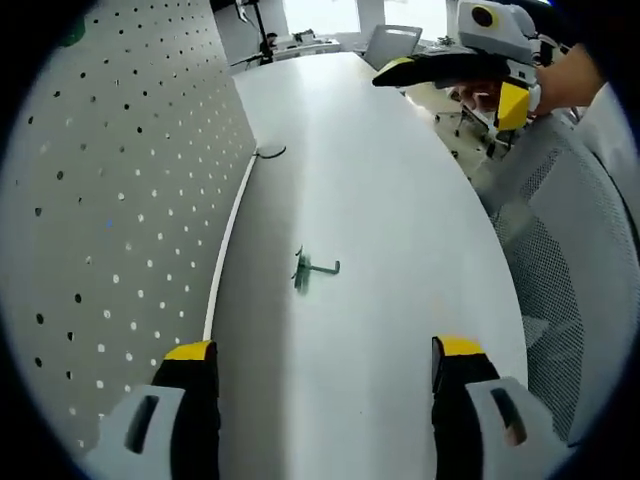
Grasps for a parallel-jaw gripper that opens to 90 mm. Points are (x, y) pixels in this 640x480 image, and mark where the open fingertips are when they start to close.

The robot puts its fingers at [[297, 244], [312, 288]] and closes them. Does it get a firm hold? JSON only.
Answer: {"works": true}

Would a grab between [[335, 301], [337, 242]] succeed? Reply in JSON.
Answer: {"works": false, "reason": "slips"}

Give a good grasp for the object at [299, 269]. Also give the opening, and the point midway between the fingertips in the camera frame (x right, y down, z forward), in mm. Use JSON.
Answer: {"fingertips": [[273, 269], [341, 266]], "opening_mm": 72, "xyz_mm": [-17, 25, 218]}

